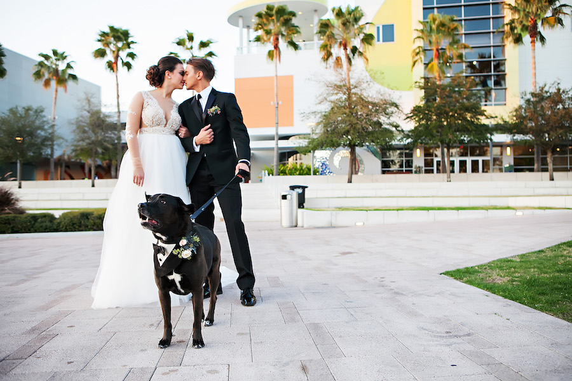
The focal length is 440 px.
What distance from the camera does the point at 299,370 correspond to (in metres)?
2.56

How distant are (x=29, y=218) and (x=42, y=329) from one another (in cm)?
1177

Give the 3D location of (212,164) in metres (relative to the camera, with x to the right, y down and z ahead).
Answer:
(-0.71, -0.25, 4.22)

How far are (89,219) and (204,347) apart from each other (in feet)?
39.8

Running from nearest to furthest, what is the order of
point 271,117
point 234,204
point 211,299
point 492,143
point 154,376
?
point 154,376
point 211,299
point 234,204
point 492,143
point 271,117

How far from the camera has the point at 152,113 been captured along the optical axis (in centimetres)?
420

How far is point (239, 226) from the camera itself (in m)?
4.38

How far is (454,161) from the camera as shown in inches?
1516

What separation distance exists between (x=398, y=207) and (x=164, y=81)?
49.0ft

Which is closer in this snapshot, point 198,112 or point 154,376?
point 154,376

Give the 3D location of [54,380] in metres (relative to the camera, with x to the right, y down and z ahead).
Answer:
(-1.30, 1.07, 2.45)

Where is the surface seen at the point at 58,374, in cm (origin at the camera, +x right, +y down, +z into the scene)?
(-132, 108, 254)

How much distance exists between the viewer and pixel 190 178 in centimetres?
430

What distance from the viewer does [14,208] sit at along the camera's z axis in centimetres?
1454

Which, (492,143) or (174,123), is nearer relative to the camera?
(174,123)

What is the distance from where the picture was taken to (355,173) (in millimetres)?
32688

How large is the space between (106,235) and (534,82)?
3305cm

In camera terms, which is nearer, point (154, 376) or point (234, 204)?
point (154, 376)

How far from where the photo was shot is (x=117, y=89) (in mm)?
35344

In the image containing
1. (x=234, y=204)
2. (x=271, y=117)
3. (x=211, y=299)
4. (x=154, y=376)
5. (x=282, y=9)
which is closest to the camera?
(x=154, y=376)

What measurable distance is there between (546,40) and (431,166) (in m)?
16.6

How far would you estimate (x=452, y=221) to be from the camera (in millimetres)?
14508

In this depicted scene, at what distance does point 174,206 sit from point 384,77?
41.0m
